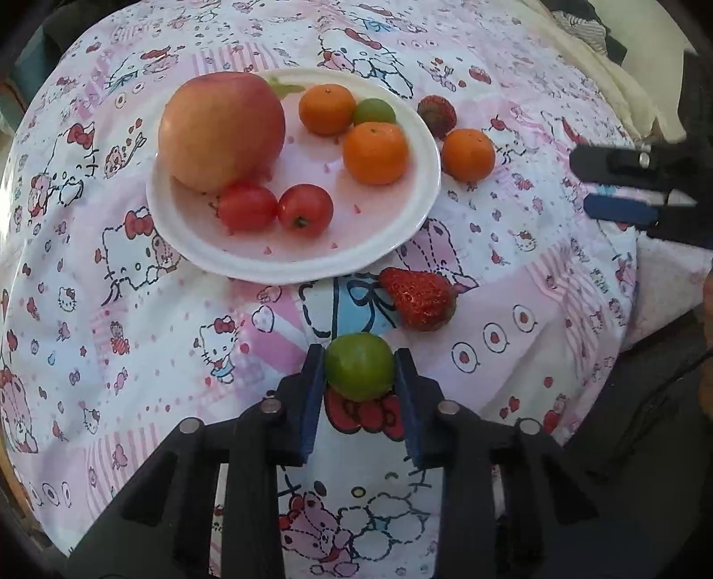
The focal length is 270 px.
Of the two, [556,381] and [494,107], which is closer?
[556,381]

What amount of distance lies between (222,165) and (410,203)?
0.112 m

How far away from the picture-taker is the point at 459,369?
13.8cm

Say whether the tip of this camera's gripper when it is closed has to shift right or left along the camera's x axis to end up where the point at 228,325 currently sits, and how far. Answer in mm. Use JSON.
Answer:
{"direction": "left", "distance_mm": 65}

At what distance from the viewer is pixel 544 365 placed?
0.462ft

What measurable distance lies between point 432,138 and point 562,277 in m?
0.144

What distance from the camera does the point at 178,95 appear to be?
0.322 ft

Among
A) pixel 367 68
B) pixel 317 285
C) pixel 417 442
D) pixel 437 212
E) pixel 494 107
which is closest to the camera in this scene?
pixel 417 442

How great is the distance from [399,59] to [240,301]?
0.906 ft

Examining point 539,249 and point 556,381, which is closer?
point 556,381

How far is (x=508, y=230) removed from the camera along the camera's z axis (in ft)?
0.600

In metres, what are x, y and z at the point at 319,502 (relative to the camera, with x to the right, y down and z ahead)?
(-0.020, 0.111, 0.108)

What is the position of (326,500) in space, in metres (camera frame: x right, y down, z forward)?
(-0.016, 0.110, 0.109)

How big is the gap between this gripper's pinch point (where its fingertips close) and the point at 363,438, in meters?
0.042

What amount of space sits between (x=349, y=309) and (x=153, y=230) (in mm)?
130

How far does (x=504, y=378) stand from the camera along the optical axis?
5.34 inches

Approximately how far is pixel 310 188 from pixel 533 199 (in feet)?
0.598

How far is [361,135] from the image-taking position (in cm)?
15.2

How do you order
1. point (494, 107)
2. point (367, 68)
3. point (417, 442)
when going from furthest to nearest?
point (494, 107) → point (367, 68) → point (417, 442)

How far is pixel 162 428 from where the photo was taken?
0.312 ft

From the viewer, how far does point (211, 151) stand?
0.373 feet

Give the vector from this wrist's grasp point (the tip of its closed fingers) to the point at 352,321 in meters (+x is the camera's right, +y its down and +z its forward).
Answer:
(-0.003, -0.017, 0.007)

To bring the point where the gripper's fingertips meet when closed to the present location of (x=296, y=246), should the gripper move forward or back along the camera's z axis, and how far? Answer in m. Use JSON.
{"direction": "forward", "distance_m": 0.023}

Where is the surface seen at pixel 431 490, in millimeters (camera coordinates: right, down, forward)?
(42, 117, 122)

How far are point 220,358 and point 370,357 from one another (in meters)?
0.071

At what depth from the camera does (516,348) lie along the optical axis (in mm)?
141

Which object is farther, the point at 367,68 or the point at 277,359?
the point at 367,68
